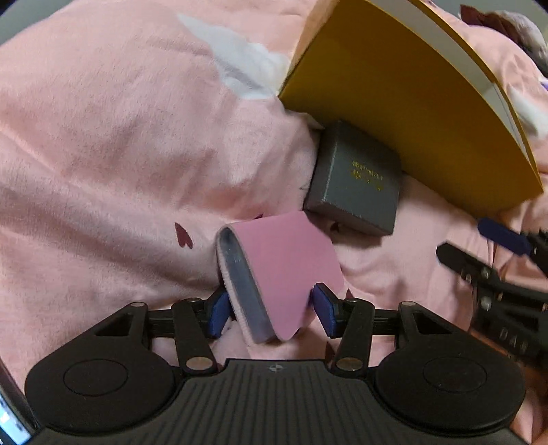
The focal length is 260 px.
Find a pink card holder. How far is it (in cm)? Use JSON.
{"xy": [263, 295], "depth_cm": 11.5}
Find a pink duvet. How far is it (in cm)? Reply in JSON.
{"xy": [126, 135], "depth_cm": 9.4}
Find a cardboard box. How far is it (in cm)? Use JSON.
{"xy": [356, 179], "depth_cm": 18.8}
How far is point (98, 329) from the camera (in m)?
0.067
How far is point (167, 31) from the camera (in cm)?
11.0
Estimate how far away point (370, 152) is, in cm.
19.6
